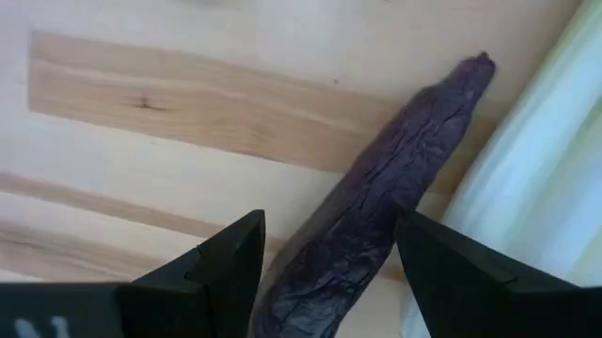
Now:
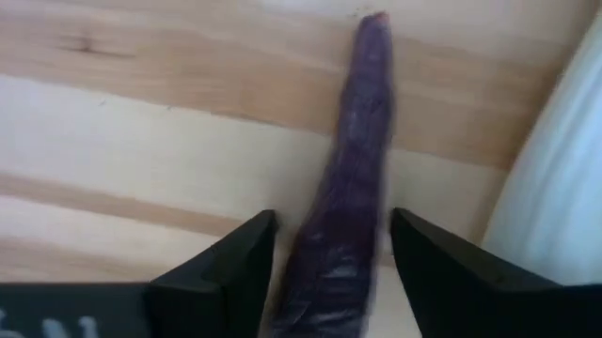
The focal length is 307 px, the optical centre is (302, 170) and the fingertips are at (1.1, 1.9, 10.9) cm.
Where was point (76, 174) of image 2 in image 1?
[131, 193]
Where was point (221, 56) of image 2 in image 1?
[239, 111]
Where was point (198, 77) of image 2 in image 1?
[223, 126]
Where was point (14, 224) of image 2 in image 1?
[87, 230]
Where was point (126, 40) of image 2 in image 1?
[171, 100]
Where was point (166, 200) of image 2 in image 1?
[195, 215]
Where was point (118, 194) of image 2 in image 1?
[161, 210]
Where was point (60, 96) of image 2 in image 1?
[123, 137]
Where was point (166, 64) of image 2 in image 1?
[200, 116]
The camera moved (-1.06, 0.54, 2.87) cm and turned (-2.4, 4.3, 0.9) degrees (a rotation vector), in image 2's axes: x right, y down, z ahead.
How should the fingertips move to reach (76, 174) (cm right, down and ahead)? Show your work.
Match in image 1: (131, 193)
Lens distortion: small
Corrected for the turn = (131, 193) rotated by (2.4, -4.3, -0.9) degrees = (100, 184)
Disparity in x = 100 - 76 = 24 px
Pixels from centre = 100 - 302 = -202 px
Depth = (focal length * move right - pixels from centre * move ahead) / disparity = (307 * (-1.06) - (-202) * 2.87) / 24 = (-325.42 - (-579.74)) / 24 = 254.32 / 24 = 10.6 cm
Right of the camera = (x - centre x) * depth / focal length = (76 - 302) * 10.6 / 307 = -7.8 cm
Down from the camera = (y - centre y) * depth / focal length = (174 - 170) * 10.6 / 307 = 0.1 cm
Offset = (right, down, depth) - fingertips = (-7.8, 0.1, 10.6) - (1.1, 1.9, 10.9) = (-8.9, -1.8, -0.3) cm
Between the fingers? no
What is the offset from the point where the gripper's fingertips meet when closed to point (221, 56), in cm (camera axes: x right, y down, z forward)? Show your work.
Match in image 1: (239, 111)
Lens distortion: small
Corrected for the turn = (239, 111) rotated by (2.4, -4.3, -0.9) degrees = (213, 98)
Disparity in y = 98 - 56 = 42 px
Pixels from centre = 98 - 170 = -72 px
Depth = (focal length * move down - pixels from centre * move ahead) / disparity = (307 * 0.54 - (-72) * 2.87) / 42 = (165.78 - (-206.64)) / 42 = 372.42 / 42 = 8.9 cm
Right of the camera = (x - centre x) * depth / focal length = (221 - 302) * 8.9 / 307 = -2.3 cm
Down from the camera = (y - centre y) * depth / focal length = (56 - 170) * 8.9 / 307 = -3.3 cm
Offset = (right, down, depth) - fingertips = (-2.3, -3.3, 8.9) - (1.1, 1.9, 10.9) = (-3.4, -5.2, -2.0) cm
Between the fingers? no
